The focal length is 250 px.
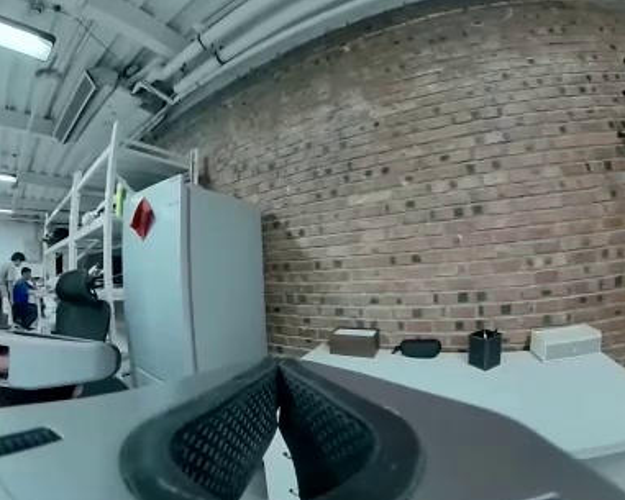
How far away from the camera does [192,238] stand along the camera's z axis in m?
0.880

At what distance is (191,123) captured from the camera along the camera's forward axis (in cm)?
173.7

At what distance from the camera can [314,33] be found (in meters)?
1.251

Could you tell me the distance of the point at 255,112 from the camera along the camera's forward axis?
4.747ft

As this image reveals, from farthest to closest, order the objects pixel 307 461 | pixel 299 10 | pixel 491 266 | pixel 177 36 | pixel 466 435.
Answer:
pixel 177 36 → pixel 299 10 → pixel 491 266 → pixel 307 461 → pixel 466 435

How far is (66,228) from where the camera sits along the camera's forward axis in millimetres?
2434

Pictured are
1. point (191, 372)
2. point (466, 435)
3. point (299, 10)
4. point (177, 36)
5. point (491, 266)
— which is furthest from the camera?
point (177, 36)

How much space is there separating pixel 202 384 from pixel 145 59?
95.53 inches

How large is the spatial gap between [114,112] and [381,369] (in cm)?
267.4

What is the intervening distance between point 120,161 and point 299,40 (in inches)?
54.94

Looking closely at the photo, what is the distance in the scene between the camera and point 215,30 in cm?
105.2

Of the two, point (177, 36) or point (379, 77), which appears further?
point (177, 36)

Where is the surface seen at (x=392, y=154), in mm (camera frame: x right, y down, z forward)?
(383, -439, 1099)

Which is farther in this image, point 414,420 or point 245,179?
point 245,179

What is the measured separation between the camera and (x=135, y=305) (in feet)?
3.109

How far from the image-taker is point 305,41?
130.0cm

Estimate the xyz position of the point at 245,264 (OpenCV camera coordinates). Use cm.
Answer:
(-32.5, 7.4, 116.9)

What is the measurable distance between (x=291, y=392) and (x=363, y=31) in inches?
67.48

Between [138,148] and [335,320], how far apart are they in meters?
1.629

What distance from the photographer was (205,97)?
167.6 cm

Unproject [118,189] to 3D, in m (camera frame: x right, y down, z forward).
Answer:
(-1.109, -0.346, 1.142)

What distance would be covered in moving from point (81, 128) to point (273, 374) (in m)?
3.018

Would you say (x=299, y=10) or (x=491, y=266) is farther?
(x=299, y=10)
